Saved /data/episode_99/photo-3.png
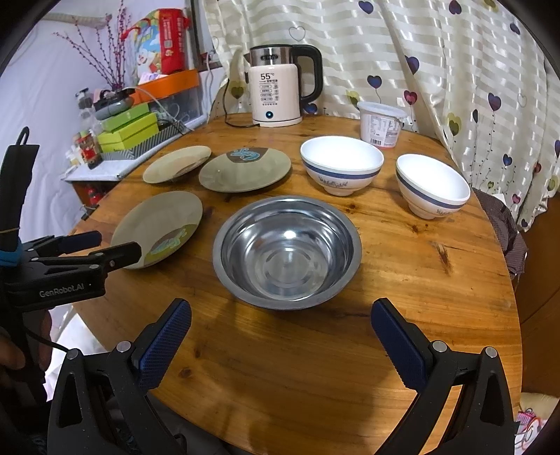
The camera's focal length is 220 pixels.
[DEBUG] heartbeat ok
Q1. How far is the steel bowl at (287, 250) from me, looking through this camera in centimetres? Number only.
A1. 22.6

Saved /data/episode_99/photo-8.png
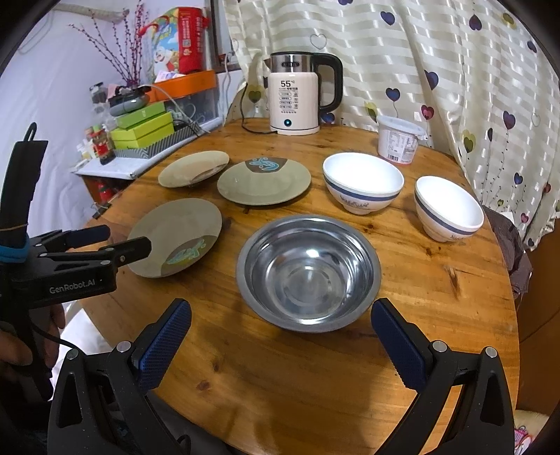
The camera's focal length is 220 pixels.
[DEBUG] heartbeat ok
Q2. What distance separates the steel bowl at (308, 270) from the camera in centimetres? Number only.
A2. 22.7

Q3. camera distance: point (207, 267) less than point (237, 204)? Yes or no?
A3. Yes

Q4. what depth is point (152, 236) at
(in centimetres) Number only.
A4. 27.4

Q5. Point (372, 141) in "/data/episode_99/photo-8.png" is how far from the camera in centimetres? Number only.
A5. 51.0

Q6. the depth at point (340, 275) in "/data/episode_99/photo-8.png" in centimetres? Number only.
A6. 21.4

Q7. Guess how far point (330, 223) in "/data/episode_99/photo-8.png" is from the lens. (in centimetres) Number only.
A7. 22.3

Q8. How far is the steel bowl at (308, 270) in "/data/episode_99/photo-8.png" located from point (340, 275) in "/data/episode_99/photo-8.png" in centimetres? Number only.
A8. 3.5

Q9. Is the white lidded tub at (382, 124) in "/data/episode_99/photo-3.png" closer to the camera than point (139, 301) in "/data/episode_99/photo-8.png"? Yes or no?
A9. No

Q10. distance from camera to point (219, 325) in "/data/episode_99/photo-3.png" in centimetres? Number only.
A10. 17.3

